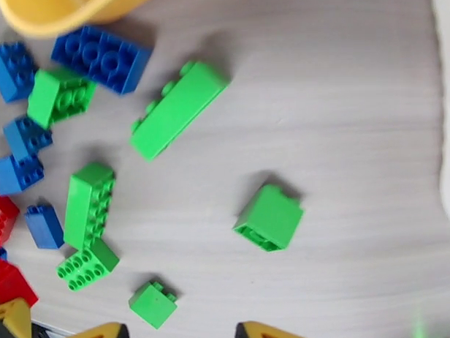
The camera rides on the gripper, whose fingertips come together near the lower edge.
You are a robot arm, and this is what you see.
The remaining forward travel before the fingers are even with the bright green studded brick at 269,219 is 9 cm.
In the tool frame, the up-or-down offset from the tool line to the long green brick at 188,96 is 5 cm up.
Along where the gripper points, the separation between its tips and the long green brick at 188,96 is 10 cm.
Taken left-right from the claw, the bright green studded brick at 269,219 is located 5 cm to the right.
